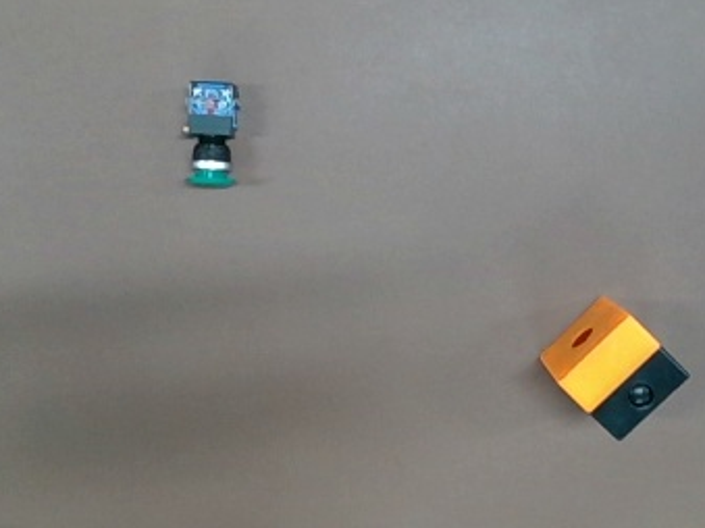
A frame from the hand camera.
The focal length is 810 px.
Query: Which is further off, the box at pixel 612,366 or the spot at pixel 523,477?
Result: the spot at pixel 523,477
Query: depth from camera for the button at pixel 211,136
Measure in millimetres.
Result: 625 millimetres
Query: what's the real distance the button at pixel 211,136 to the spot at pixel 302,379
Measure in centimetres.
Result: 21.2 centimetres
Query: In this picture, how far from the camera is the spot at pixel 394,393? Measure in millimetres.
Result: 671 millimetres
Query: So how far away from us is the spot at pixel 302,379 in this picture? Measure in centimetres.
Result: 67.3 centimetres
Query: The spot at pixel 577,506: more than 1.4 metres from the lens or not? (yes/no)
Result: no
